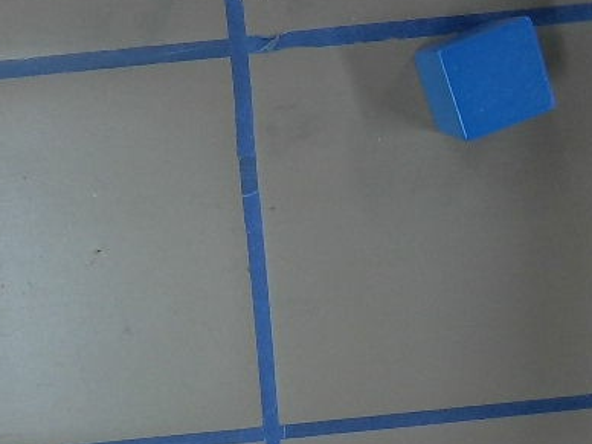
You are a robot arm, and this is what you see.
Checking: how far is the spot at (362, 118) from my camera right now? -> Roughly 41.1 centimetres.
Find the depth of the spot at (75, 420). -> Roughly 43.6 centimetres.
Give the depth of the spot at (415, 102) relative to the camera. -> Roughly 41.2 centimetres.
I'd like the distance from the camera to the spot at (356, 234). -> Roughly 42.6 centimetres.
